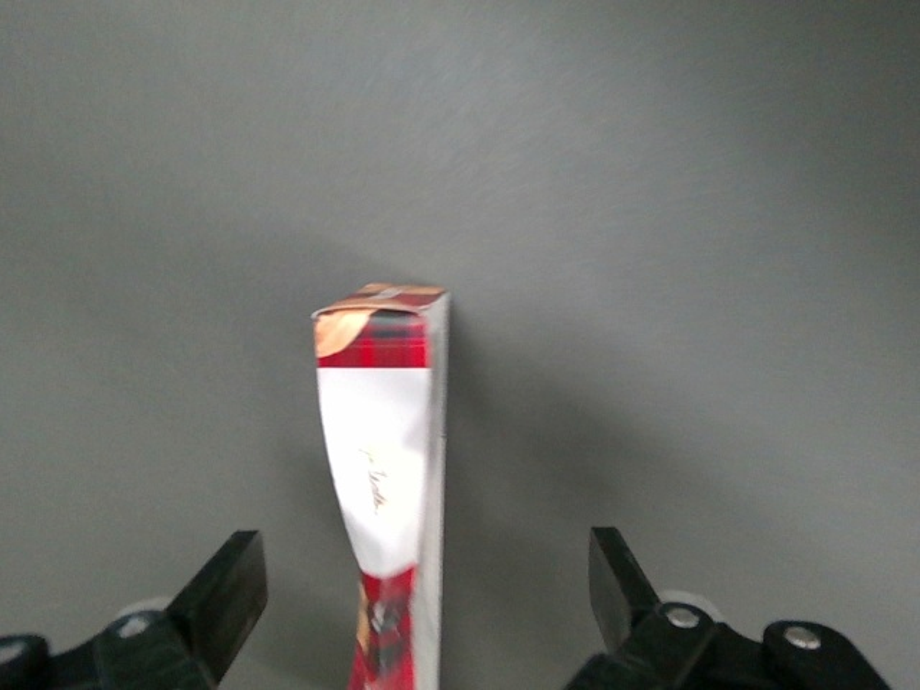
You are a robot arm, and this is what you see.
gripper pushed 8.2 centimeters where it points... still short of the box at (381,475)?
no
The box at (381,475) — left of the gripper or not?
yes
